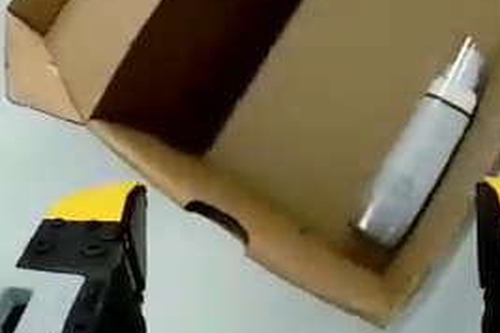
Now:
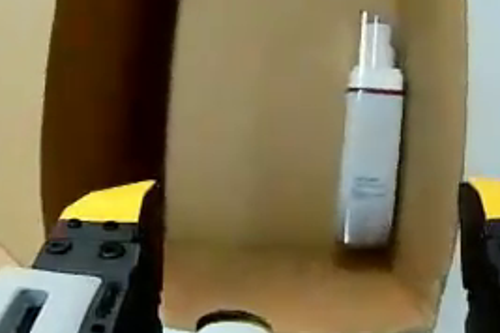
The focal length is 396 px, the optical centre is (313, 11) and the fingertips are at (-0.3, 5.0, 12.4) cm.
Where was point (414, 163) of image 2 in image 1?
[452, 177]
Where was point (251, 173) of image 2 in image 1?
[306, 145]
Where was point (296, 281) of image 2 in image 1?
[290, 230]
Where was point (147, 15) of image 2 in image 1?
out of view
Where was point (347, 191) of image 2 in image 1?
[381, 185]
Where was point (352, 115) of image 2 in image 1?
[420, 118]
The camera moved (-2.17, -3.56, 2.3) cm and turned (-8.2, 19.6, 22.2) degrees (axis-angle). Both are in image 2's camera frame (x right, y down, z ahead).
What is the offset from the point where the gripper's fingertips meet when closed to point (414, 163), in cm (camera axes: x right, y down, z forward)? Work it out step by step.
Same point in image 1: (452, 177)
Lens distortion: significant, but it mostly cancels in the depth
Corrected for the turn = (452, 177) rotated by (8.2, -19.6, -22.2) degrees = (347, 73)
Disparity in y = 73 - 163 = -90 px
Pixels from centre = 73 - 11 = 62 px
Depth = (focal length * move down - pixels from centre * move ahead) / disparity = (396 * (-3.56) - 62 * 2.3) / (-90) = (-1409.76 - 142.6) / (-90) = -1552.36 / (-90) = 17.2 cm
Right of the camera ~ 4.8 cm
Down from the camera ~ 7.2 cm
Offset = (right, down, depth) - fingertips = (4.8, 7.2, 17.2) - (-0.3, 5.0, 12.4) = (5.1, 2.2, 4.8) cm
Between the fingers? no
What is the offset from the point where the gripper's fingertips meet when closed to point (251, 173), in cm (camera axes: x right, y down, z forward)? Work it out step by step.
Same point in image 1: (306, 145)
Lens distortion: too large to triangulate
Depth by eye ~ 20.1 cm
Right of the camera ~ -3.3 cm
Down from the camera ~ 8.8 cm
Offset = (right, down, depth) - fingertips = (-3.3, 8.8, 20.1) - (-0.3, 5.0, 12.4) = (-3.0, 3.8, 7.7) cm
Between the fingers? no
